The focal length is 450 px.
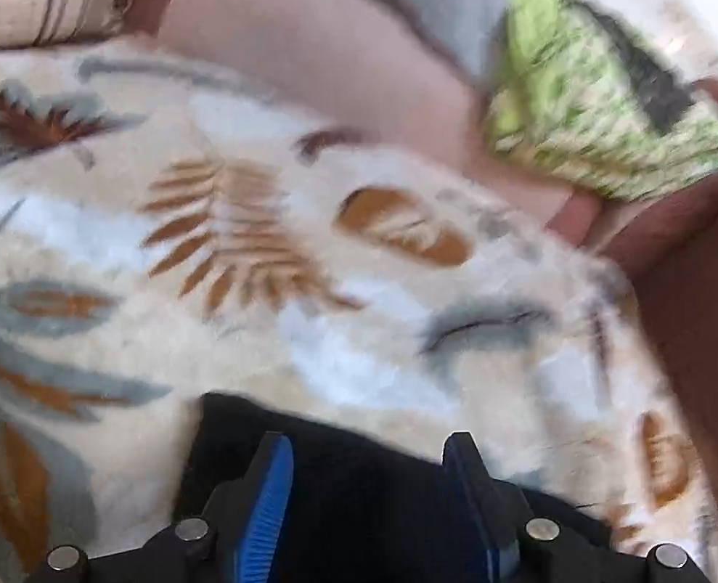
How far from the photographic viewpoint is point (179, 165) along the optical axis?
10.81 inches

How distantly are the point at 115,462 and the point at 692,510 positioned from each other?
0.498m

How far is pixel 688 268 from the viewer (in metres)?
0.645

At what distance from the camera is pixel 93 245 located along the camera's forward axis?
188 millimetres

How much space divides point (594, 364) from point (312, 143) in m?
0.354

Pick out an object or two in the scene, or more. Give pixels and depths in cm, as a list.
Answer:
- green patterned cushion (594,93): 47.2 cm
- cream leaf-patterned blanket (49,260): 16.3 cm
- black pants (369,492): 16.7 cm

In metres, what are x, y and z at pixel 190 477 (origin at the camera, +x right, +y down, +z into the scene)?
(-0.062, 0.067, 0.145)

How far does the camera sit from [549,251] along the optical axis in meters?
0.570

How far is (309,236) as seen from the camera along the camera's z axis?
0.965ft

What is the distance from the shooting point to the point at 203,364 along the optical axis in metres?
0.185

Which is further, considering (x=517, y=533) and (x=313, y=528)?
(x=313, y=528)

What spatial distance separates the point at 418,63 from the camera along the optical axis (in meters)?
0.517

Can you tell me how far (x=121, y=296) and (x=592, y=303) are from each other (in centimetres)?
53.5

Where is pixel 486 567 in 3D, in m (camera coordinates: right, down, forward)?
(0.023, 0.050, 0.068)

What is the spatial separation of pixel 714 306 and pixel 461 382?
23.73 inches

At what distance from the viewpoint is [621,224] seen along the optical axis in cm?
66.4

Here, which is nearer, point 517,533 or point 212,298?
point 517,533

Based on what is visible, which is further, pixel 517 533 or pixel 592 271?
pixel 592 271
